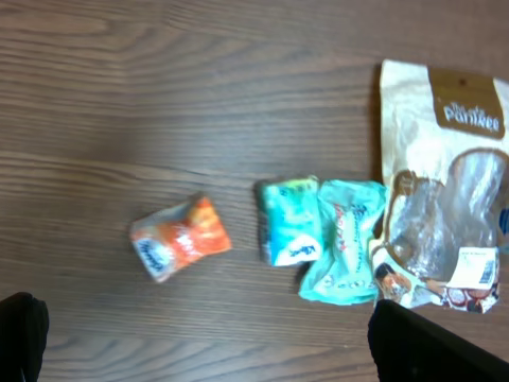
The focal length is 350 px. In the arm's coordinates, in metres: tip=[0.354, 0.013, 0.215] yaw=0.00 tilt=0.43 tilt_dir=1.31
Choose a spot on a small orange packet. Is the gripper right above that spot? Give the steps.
Small orange packet: pixel (178, 235)
Where the gripper would land: (176, 222)
Offset right in the picture ≈ 0.002 m
Offset up in the picture ≈ -0.010 m
Picture right, in the arm's axes = (cos(yaw), sin(yaw)) = (cos(0.00), sin(0.00)) = (1.000, 0.000)
Picture up, in the arm's axes = (-sin(yaw), cos(yaw)) = (0.000, 1.000)
Move = offset right · picture right + offset up · picture up = 0.002 · (1.000, 0.000) + (-0.010) · (0.000, 1.000) = (0.002, -0.010) m
New position = tip + move = (0.354, 0.013) + (0.002, -0.010) = (0.356, 0.003) m
Distance to move = √(0.002² + (-0.010)²) = 0.010 m
Lined up (within 0.02 m)? 0.010 < 0.02, so yes
